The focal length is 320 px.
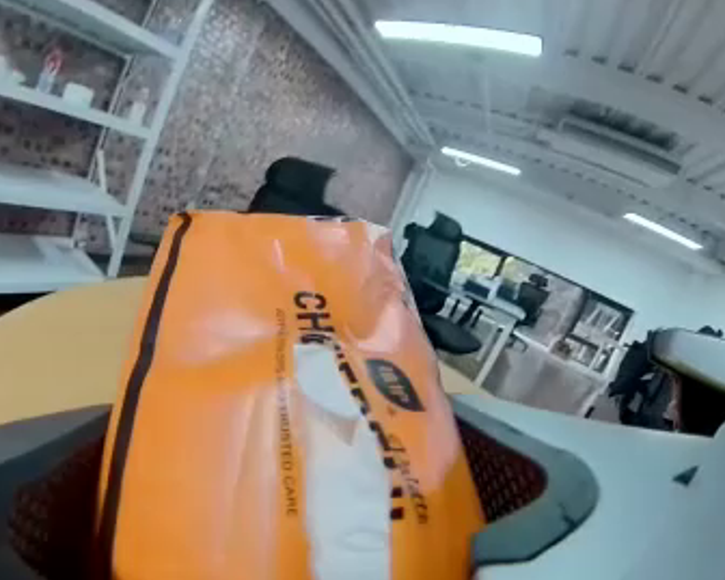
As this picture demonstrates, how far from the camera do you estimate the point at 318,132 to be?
11.084 ft

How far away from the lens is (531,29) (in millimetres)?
2157

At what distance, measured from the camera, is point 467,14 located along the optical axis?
7.448 feet

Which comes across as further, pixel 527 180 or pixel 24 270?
pixel 527 180

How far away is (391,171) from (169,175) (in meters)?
4.359

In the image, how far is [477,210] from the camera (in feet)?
18.897

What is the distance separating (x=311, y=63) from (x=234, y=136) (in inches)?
47.24

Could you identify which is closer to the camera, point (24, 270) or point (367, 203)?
point (24, 270)

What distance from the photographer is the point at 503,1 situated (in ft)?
6.383

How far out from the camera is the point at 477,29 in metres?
1.653

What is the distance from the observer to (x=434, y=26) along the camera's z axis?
5.850 feet

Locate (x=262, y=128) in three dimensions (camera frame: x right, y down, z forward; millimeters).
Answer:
(-869, -1457, 2622)

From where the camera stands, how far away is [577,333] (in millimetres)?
5684

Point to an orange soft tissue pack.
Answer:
[290, 486]

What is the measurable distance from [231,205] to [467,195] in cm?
445.2

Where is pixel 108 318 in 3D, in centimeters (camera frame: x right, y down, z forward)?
(-38.1, 5.6, 41.1)

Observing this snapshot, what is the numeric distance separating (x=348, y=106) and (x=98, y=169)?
307.5cm

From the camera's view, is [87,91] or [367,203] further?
[367,203]
